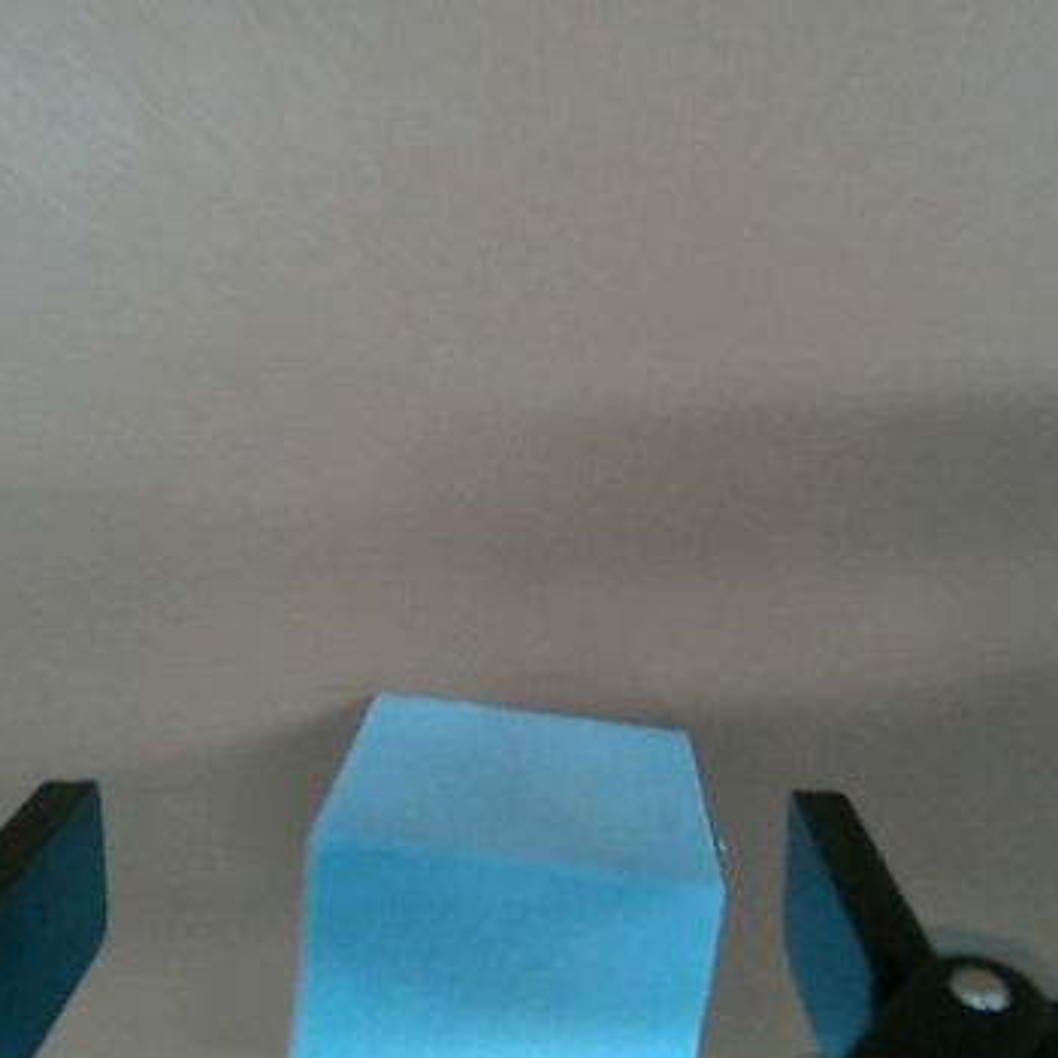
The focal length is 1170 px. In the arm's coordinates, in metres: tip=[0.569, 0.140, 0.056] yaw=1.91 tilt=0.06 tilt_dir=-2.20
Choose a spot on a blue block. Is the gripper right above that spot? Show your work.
Blue block: at (512, 902)
Where the gripper would land: (458, 808)
Error right in the image ≈ 0.009 m
Error up in the image ≈ -0.008 m
Image right, in the arm's axes = (cos(yaw), sin(yaw)) = (cos(1.91), sin(1.91)) = (-0.333, 0.943)
Image up, in the arm's axes = (-sin(yaw), cos(yaw)) = (-0.943, -0.333)
Move = error right × image right + error up × image up = 0.009 × (-0.333, 0.943) + (-0.008) × (-0.943, -0.333) = (0.005, 0.011) m
New position = tip + move = (0.569, 0.140) + (0.005, 0.011) = (0.574, 0.151) m
Length of the move = √(0.005² + 0.011²) = 0.012 m
Lined up (within 0.02 m)? 0.012 < 0.02, so yes
